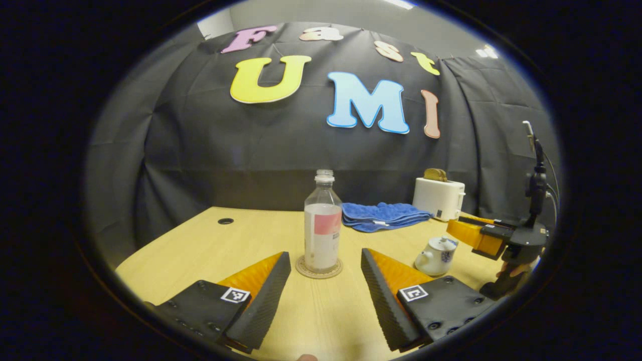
Say the depth of the white teapot at pixel x=435, y=256. I need it in centimetres.
Answer: approx. 21.2 cm
depth from camera for the round coaster at pixel x=325, y=275
I need it in centimetres.
Answer: approx. 25.6 cm
Which has the larger distance to the camera, pixel x=228, y=156 or pixel x=368, y=229?
Answer: pixel x=228, y=156
How far is the white teapot at pixel x=435, y=256 located from the round coaster at pixel x=325, y=275 (centimetres)?
Answer: approx. 21.3 cm
